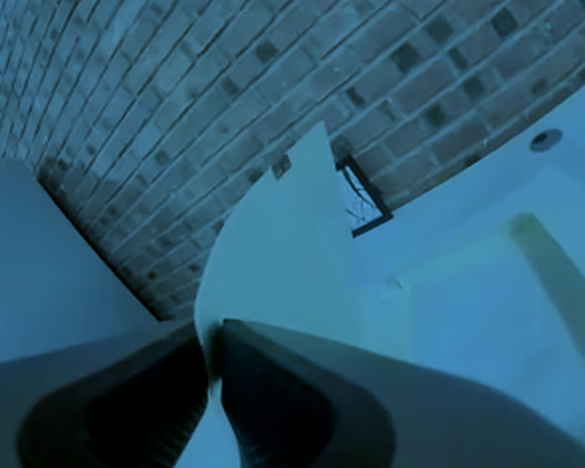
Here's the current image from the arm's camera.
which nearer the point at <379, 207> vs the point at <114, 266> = the point at <379, 207>
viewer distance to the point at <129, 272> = 37.6 inches
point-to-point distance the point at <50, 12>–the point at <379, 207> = 37.7 inches
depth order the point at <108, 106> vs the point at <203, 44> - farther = the point at <108, 106>
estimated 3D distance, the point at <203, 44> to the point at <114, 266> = 32.7 inches
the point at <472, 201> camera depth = 18.6 inches
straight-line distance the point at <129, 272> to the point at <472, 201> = 39.2 inches
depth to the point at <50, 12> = 19.2 inches
